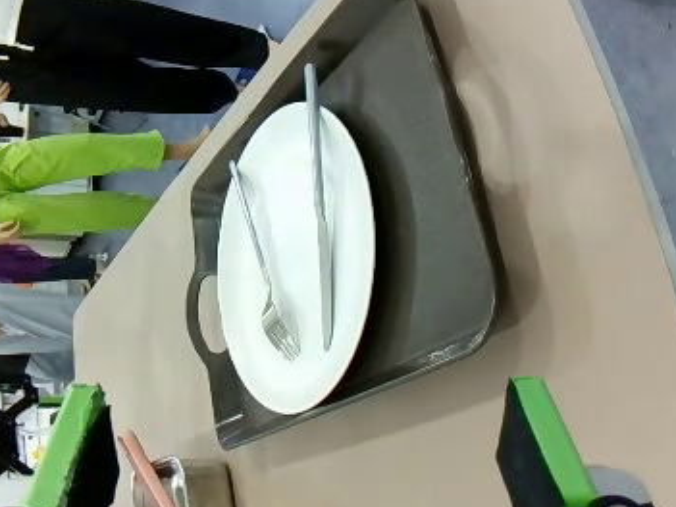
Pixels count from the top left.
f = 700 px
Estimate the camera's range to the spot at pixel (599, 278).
About 35.2 cm.
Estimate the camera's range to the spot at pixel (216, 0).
About 299.4 cm.
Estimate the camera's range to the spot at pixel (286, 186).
About 60.5 cm.
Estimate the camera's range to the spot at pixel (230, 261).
About 67.9 cm.
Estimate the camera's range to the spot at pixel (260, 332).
About 62.4 cm.
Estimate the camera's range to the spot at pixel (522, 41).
About 40.4 cm.
